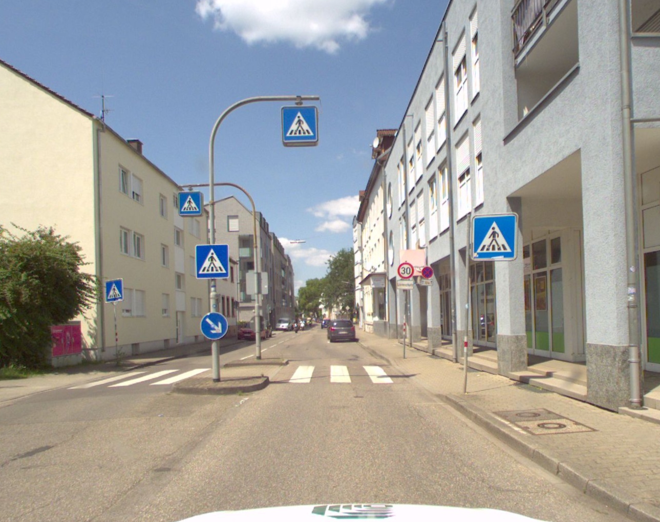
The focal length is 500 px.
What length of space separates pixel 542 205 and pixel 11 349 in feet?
52.1

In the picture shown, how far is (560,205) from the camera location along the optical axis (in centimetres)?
1124

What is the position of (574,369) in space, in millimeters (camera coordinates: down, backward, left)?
(2131, -9534, -4844)

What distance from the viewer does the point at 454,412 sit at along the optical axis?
782 centimetres

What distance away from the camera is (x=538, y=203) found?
442 inches

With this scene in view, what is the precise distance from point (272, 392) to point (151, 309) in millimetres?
17482

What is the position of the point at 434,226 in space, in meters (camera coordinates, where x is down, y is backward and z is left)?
(-1.20, -18.29, -3.85)

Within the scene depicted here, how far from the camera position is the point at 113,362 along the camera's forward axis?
697 inches

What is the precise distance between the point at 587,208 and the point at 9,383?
1460 centimetres

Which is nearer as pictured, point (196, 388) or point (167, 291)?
point (196, 388)

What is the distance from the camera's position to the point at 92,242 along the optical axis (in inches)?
795

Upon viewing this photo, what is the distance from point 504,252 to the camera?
8818mm

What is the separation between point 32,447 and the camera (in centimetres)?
618

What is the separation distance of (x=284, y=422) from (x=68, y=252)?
13082mm

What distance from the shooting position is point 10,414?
887 centimetres

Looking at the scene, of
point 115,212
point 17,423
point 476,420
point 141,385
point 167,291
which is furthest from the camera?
point 167,291

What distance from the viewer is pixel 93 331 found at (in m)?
19.8

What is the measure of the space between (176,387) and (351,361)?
8.16 m

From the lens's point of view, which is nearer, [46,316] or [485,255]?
[485,255]

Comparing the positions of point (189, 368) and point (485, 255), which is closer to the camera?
point (485, 255)

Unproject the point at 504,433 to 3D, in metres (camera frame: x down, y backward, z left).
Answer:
(2.08, -5.80, -2.12)

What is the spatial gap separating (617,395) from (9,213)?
21.9 metres

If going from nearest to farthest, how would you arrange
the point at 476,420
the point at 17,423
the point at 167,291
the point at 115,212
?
the point at 476,420 < the point at 17,423 < the point at 115,212 < the point at 167,291
